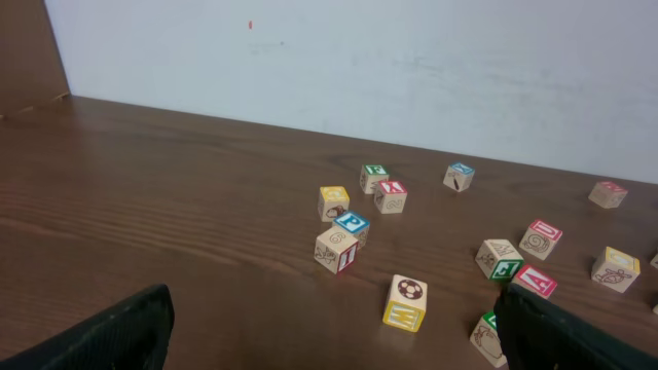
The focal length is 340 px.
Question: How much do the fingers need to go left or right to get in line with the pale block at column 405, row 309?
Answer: right by 0.060 m

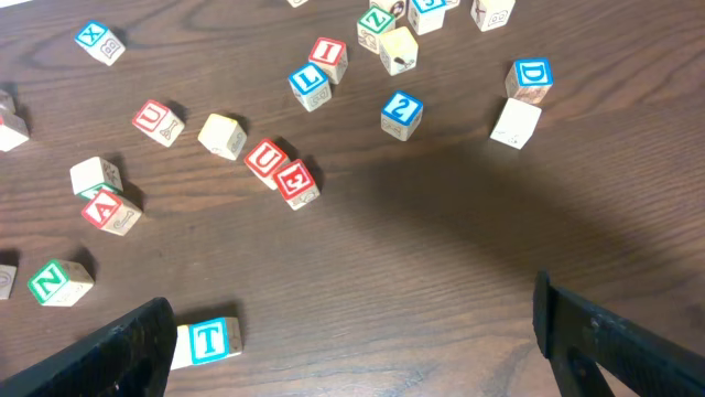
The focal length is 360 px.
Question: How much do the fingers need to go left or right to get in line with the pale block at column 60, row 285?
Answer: left by 0.250 m

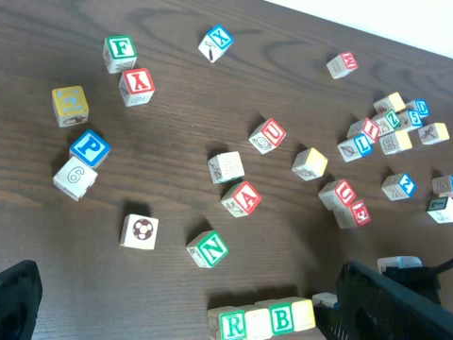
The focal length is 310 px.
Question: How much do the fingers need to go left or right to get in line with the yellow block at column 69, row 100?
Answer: left by 0.119 m

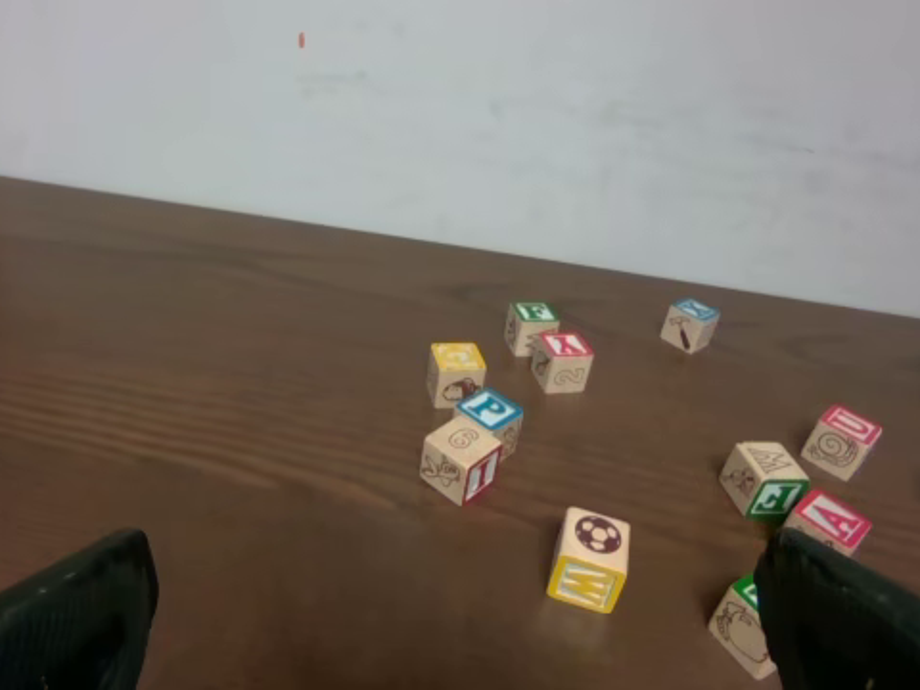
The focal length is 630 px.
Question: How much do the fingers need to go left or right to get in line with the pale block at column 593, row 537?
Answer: right by 0.064 m

